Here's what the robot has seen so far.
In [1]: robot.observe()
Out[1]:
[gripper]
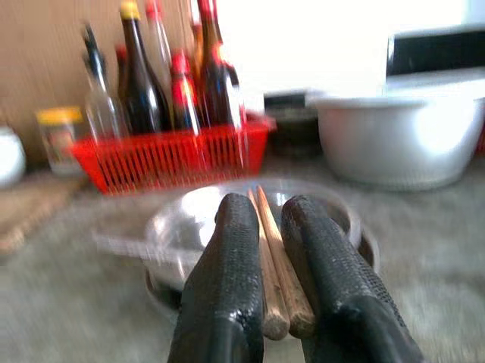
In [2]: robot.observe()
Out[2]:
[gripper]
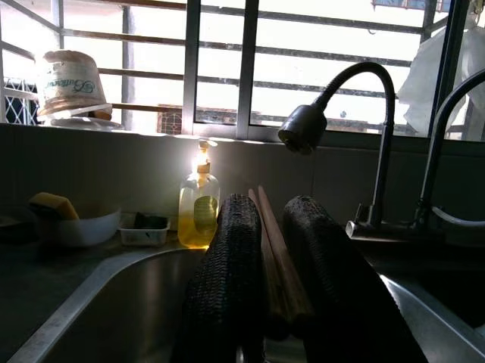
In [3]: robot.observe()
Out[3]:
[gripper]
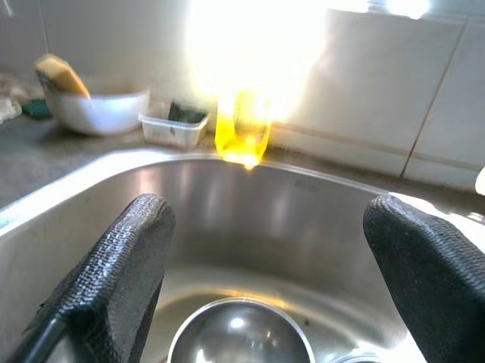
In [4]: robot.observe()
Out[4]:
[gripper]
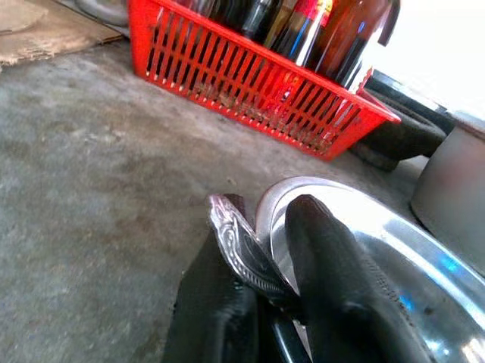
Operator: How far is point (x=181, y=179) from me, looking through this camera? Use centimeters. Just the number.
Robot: 20.6
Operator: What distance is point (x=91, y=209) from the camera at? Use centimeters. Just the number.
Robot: 15.0
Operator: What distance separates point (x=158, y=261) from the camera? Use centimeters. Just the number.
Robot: 14.3
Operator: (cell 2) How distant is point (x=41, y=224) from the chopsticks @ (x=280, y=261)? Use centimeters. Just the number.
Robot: 51.7
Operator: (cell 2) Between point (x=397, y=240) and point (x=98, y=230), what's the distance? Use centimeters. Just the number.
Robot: 49.6
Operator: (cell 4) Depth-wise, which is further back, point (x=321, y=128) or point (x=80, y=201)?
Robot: point (x=321, y=128)
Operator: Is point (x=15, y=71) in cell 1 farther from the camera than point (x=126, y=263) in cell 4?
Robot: Yep.
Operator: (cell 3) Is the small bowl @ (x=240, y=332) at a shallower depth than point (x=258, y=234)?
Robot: Yep.
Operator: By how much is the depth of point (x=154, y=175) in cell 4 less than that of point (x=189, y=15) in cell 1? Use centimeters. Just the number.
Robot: 39.1
